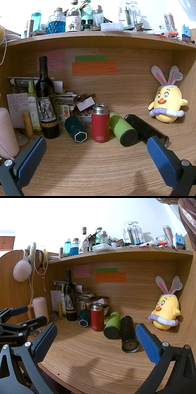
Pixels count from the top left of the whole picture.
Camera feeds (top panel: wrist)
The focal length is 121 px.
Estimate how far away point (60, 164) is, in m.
0.30
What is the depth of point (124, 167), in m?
0.28
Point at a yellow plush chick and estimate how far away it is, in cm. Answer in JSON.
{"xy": [168, 103], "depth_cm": 46.1}
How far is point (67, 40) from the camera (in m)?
0.35
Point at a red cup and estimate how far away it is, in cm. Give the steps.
Location: (100, 125)
Opposite edges: (100, 103), (100, 142)
Size in pixels = 142 − 103 = 39 px
True size ≈ 13.4 cm
Depth = focal length × true size ÷ size in pixels = 121 × 13.4 ÷ 39 = 41.6 cm
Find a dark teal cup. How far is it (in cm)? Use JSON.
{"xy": [76, 128], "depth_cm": 39.8}
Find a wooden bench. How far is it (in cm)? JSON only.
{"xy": [97, 172], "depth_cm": 27.2}
